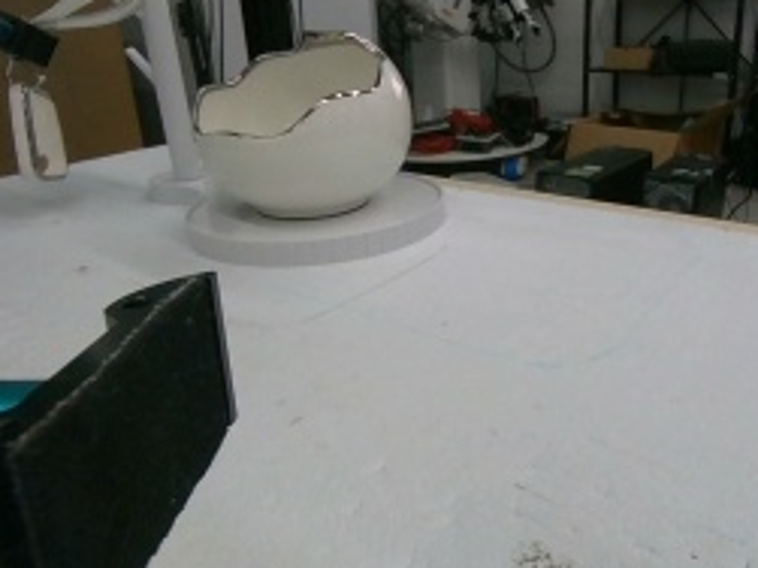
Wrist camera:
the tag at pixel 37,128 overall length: 64mm
